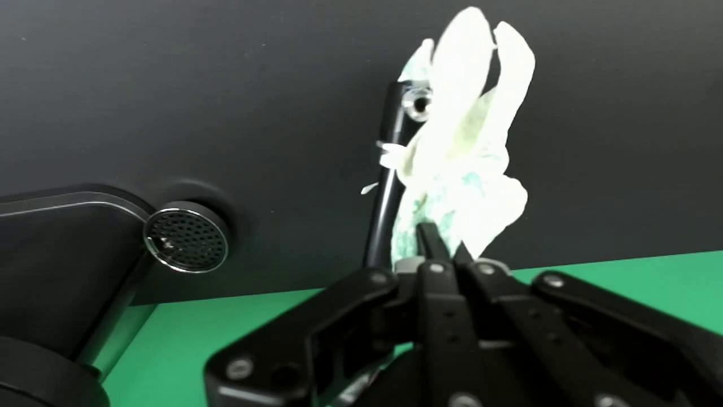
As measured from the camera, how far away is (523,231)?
49.8cm

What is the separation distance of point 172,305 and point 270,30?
0.711 metres

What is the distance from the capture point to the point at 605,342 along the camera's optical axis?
10.7 centimetres

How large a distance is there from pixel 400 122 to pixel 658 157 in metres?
0.353

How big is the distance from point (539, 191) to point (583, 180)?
4.8 cm

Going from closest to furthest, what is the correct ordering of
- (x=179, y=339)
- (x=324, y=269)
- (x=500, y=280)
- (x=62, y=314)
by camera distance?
1. (x=500, y=280)
2. (x=62, y=314)
3. (x=324, y=269)
4. (x=179, y=339)

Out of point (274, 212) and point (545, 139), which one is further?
point (274, 212)

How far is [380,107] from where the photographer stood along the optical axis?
40.8cm

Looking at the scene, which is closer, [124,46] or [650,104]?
[124,46]

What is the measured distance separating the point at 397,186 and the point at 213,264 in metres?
0.300

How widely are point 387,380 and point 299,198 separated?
0.392 m

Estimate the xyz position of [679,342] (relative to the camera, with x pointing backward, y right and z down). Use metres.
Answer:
(-0.095, 0.073, 0.032)

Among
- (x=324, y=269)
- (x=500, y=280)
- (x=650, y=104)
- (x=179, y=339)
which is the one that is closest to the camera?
(x=500, y=280)

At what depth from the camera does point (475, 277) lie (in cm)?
12.4

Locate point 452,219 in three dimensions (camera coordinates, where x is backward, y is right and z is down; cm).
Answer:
(-16.0, 3.4, 0.5)

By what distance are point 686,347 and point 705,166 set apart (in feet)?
1.534

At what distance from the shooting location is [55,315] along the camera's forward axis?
348 millimetres

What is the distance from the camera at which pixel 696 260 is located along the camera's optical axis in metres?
0.639

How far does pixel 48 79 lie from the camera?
15.32 inches

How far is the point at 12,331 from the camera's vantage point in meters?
0.320

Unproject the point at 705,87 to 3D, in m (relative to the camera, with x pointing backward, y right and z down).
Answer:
(-0.399, 0.329, -0.113)

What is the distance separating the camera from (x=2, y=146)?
0.428 meters
